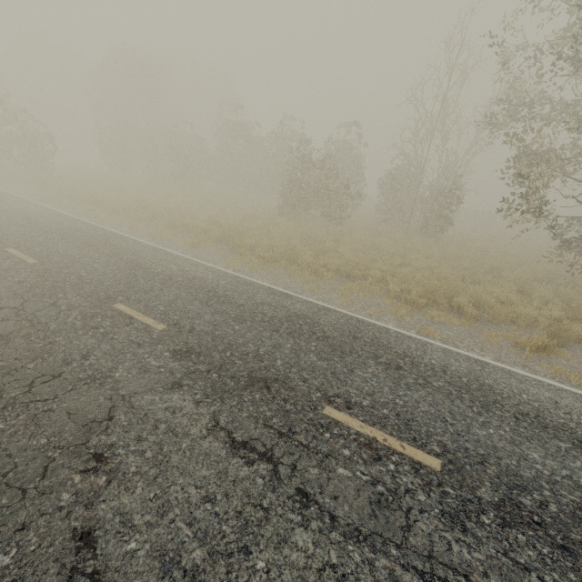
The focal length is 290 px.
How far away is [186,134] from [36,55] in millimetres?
29710

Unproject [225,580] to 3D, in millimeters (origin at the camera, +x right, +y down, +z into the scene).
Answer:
(-573, 2517, 2529)

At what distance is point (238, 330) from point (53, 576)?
4.05m

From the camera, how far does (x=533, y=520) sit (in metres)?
3.28

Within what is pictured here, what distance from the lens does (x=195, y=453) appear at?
3.52 metres

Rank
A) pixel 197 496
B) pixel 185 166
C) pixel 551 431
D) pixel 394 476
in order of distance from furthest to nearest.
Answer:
1. pixel 185 166
2. pixel 551 431
3. pixel 394 476
4. pixel 197 496

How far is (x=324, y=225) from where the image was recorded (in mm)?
18297

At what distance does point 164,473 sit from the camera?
3.27 meters

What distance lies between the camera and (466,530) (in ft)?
10.2

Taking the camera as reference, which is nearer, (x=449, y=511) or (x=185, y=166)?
(x=449, y=511)

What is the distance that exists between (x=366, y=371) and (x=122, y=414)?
12.9 ft

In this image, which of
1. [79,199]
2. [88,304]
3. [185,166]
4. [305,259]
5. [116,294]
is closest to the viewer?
[88,304]

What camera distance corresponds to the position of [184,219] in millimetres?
14844

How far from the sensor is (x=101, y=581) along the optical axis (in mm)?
2441

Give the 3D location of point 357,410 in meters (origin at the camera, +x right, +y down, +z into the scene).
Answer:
(1.02, 1.83, 4.45)

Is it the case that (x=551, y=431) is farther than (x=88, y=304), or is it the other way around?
(x=88, y=304)

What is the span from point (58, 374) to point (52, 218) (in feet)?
35.2

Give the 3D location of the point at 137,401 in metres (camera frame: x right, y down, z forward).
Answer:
(-2.16, 1.56, 4.10)

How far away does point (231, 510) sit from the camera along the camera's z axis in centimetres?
301

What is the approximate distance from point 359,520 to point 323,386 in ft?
6.44

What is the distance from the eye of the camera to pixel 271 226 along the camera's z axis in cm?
1576

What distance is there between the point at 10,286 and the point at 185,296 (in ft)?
12.2

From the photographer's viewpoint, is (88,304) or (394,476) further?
(88,304)
